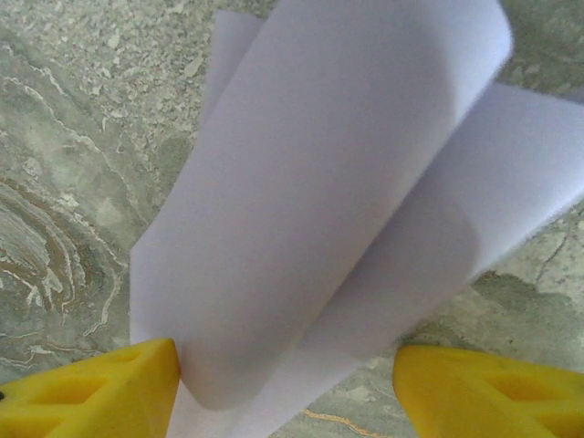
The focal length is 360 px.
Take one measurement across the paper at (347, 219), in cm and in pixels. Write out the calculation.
True span ≈ 9.4 cm
Edge pixels: (155, 219), (550, 219)
Apparent span = 550 - 155 = 395 px
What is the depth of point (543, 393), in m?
0.065
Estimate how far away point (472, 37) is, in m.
0.065
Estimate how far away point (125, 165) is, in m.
0.097
